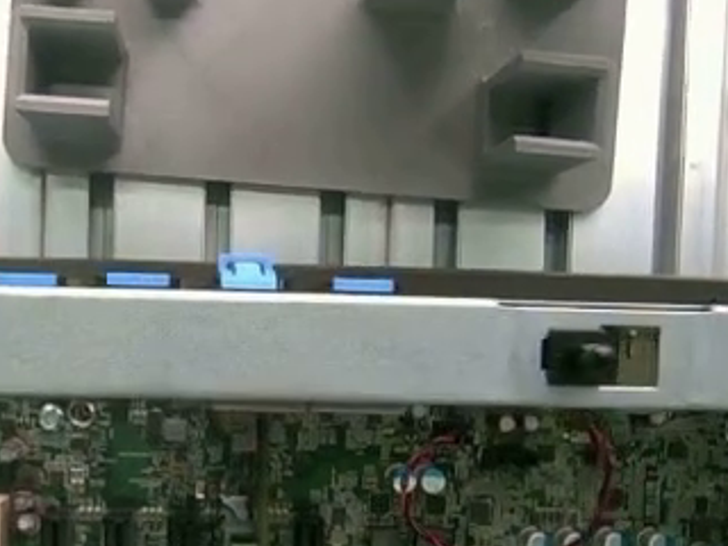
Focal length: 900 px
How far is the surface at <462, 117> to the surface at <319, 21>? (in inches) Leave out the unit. 2.3
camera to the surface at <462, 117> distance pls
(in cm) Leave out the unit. 32.5
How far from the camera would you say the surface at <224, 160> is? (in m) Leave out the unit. 0.308
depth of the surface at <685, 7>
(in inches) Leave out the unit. 13.7
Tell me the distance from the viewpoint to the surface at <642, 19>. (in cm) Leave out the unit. 34.3
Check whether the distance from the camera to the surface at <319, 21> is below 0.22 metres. nope
